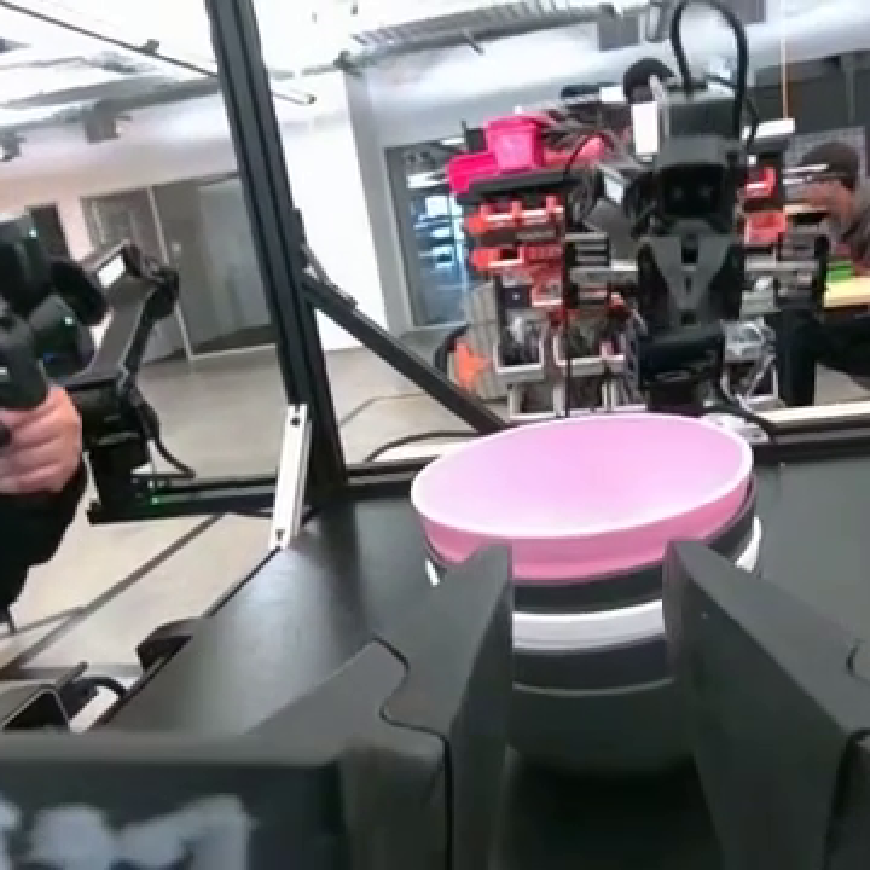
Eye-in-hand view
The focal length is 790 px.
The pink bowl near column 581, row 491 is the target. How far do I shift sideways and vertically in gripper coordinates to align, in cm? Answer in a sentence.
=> The in-plane displacement from the gripper axis to the pink bowl near column 581, row 491 amounts to 2.7 cm to the right and 11.7 cm down.
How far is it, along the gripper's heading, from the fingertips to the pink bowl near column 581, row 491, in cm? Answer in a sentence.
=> Measured along the approach axis, the fingertips are short of the pink bowl by 28.4 cm.
